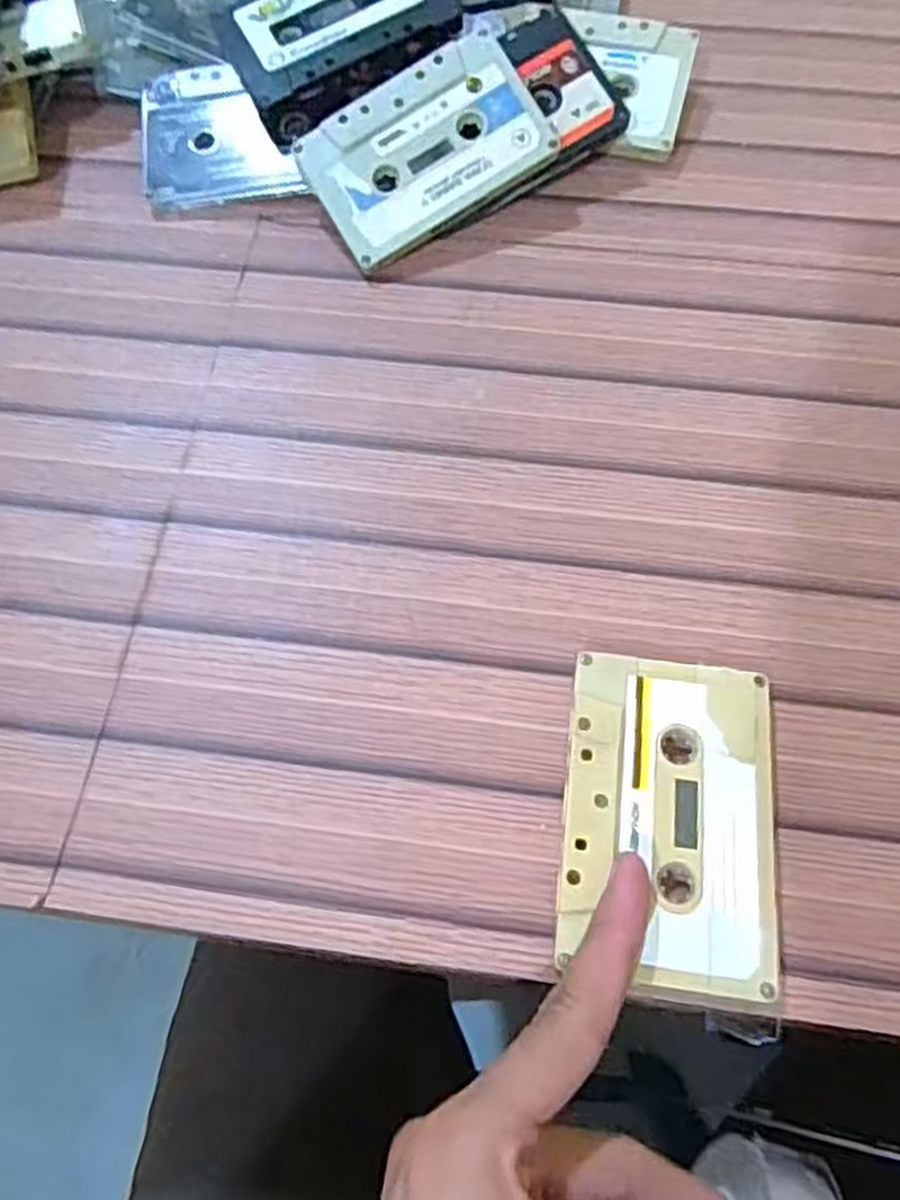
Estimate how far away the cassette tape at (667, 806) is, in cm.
26.2
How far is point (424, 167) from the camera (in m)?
0.361
